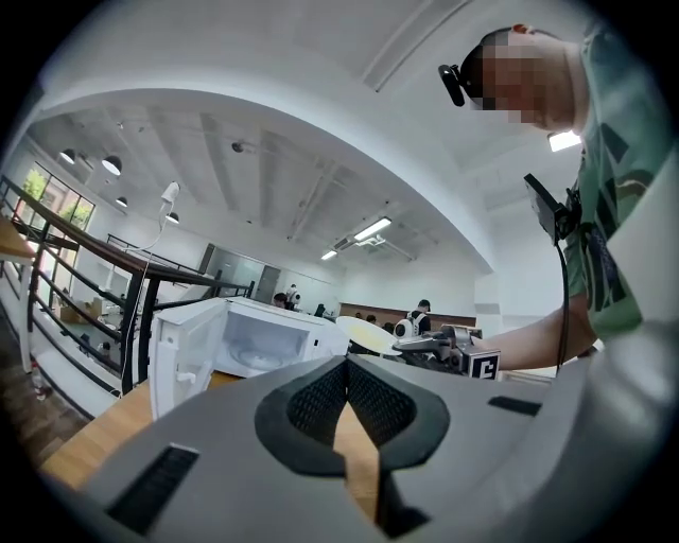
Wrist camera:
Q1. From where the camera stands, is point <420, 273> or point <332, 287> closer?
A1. point <420, 273>

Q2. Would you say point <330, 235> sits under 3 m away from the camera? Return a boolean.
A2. false

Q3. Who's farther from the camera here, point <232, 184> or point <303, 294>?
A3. point <303, 294>

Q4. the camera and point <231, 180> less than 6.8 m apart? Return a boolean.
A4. true

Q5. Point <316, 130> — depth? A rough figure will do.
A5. 0.9 m

